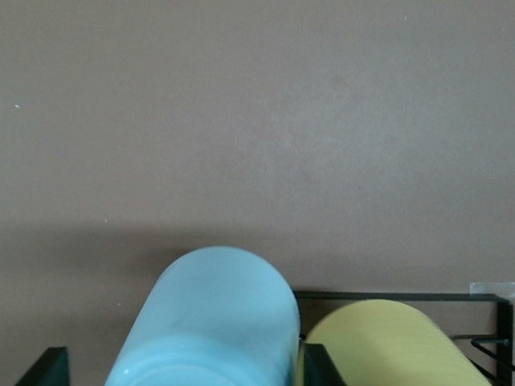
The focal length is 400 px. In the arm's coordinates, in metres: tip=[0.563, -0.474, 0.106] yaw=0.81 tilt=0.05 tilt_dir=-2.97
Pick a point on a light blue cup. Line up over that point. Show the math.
Light blue cup: at (202, 376)
Where the gripper would land: (188, 353)
Offset right in the image ~ 0.008 m
Offset up in the image ~ 0.008 m (measured parallel to the ground, though from here the point appears below the landing spot)
Image right, in the arm's axes = (cos(yaw), sin(yaw)) = (cos(0.81), sin(0.81)) = (0.689, 0.724)
Image up, in the arm's axes = (-sin(yaw), cos(yaw)) = (-0.724, 0.689)
Move = offset right * image right + offset up * image up = 0.008 * (0.689, 0.724) + 0.008 * (-0.724, 0.689) = (0.000, 0.011) m
Target = tip + move = (0.563, -0.474) + (0.000, 0.011) = (0.563, -0.463) m
Distance to move = sqrt(0.000**2 + 0.011**2) = 0.011 m
Lined up already (within 0.02 m)? 0.011 < 0.02, so yes
